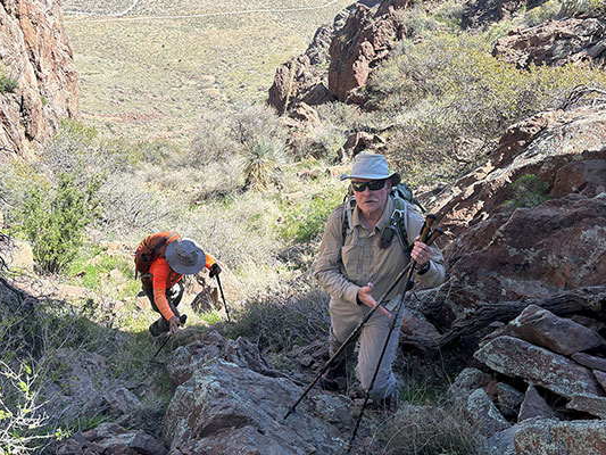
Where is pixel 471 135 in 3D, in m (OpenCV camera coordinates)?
(3.82, -2.08, 11.03)

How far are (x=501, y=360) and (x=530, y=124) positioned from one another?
5.00 meters

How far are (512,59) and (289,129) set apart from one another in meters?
9.47

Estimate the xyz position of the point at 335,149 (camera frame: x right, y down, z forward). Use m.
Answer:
(1.33, -3.16, 19.57)

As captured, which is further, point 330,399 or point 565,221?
point 565,221

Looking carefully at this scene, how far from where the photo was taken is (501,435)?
8.63 ft

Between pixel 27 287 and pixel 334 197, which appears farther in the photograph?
pixel 334 197

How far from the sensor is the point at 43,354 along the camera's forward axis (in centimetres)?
362

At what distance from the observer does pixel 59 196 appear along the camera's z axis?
8.49 meters

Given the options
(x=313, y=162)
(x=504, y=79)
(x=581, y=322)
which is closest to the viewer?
(x=581, y=322)

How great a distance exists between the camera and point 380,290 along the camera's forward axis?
3.33 m

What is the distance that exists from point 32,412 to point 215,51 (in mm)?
63555

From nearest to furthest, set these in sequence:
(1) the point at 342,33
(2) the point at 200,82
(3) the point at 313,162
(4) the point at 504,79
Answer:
(4) the point at 504,79 → (3) the point at 313,162 → (1) the point at 342,33 → (2) the point at 200,82

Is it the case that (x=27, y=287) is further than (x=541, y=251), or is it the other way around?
(x=27, y=287)

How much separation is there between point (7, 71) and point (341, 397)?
17.0 m

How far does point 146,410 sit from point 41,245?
5832mm

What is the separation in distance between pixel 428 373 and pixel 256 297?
2688 mm

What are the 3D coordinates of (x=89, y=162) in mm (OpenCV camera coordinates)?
(-6431, -1967, 14350)

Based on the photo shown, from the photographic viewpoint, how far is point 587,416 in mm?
2512

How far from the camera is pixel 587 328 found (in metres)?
3.05

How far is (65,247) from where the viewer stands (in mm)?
8145

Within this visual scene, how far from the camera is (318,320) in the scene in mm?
5068

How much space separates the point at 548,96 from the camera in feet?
33.7
